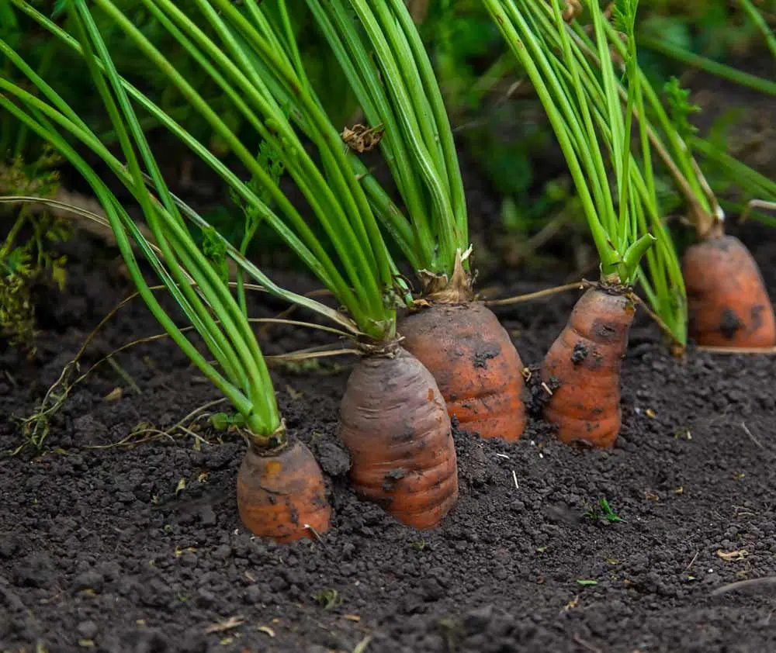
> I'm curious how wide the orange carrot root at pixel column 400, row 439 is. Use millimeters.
36 mm
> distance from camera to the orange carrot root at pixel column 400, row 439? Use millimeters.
530 mm
